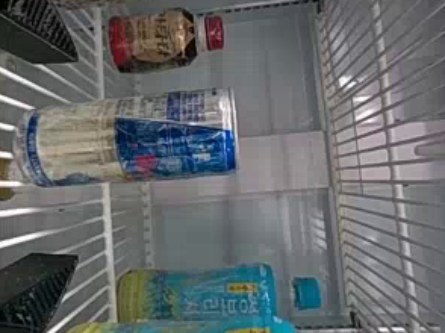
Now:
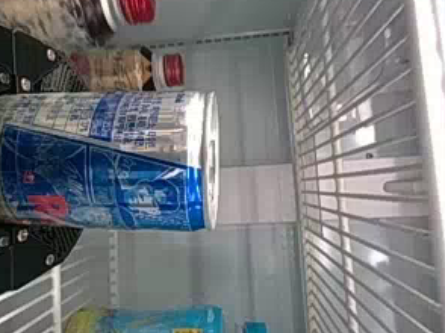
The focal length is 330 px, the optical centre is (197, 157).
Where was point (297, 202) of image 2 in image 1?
[329, 168]
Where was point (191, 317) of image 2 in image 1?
[244, 273]
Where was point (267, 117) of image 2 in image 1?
[295, 86]
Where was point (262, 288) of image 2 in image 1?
[295, 254]
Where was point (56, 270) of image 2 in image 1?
[109, 229]
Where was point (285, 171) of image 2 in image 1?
[316, 139]
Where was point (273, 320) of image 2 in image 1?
hidden
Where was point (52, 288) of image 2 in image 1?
[105, 247]
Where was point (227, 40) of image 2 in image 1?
[256, 8]
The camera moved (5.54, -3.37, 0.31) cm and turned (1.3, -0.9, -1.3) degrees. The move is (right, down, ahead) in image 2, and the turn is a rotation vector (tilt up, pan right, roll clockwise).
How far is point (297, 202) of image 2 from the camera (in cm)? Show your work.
Same point in image 1: (329, 168)
Lens distortion: small
Without the rotation = (329, 168) rotated by (-1.3, 0.9, 1.3) degrees = (335, 179)
Parallax in x = 335 − 297 = 38 px
Pixels from centre = 335 − 197 = 138 px
Depth = (focal length × move right − pixels from centre × move ahead) / parallax = (330 × 5.54 − 138 × 0.31) / 38 = (1828.2 − 42.78) / 38 = 1785.42 / 38 = 47.0 cm
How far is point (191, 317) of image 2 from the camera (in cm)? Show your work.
Same point in image 1: (244, 273)
Lens distortion: small
Without the rotation = (244, 273) rotated by (-1.3, 0.9, 1.3) degrees = (247, 283)
Parallax in x = 247 − 191 = 56 px
Pixels from centre = 247 − 197 = 50 px
Depth = (focal length × move right − pixels from centre × move ahead) / parallax = (330 × 5.54 − 50 × 0.31) / 56 = (1828.2 − 15.5) / 56 = 1812.7 / 56 = 32.4 cm
